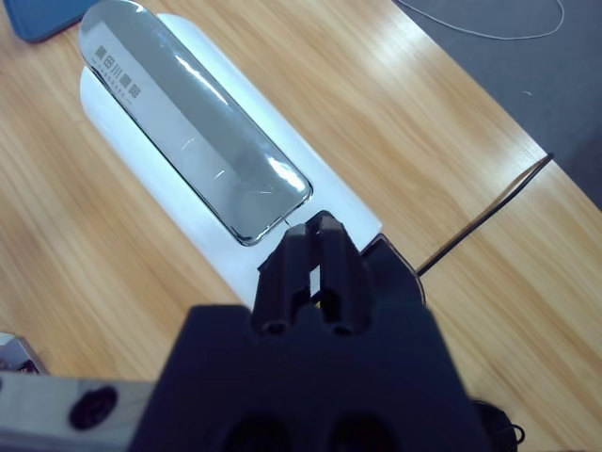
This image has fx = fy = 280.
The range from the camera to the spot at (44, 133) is 37.7cm.
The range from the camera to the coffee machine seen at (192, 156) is 15.0cm.
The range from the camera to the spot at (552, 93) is 124.6cm.
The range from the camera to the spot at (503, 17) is 128.8cm.
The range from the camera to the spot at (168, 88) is 15.2cm.
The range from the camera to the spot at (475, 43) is 126.0cm.
